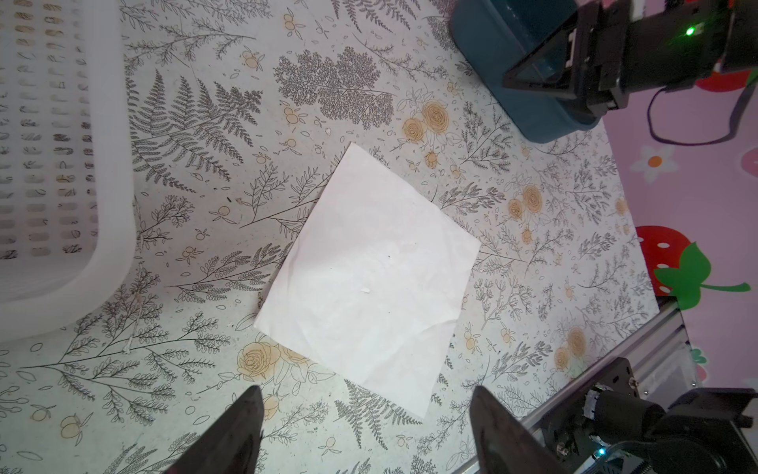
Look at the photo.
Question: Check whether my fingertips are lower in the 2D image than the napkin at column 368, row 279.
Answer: yep

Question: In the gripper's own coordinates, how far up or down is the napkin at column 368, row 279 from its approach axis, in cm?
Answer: down 6.0 cm

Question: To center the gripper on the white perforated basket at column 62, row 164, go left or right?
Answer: left

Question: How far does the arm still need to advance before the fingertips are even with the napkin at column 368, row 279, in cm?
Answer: 16.7 cm

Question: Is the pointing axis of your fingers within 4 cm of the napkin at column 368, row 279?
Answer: nope

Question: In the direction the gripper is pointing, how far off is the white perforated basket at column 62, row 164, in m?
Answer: 0.138 m

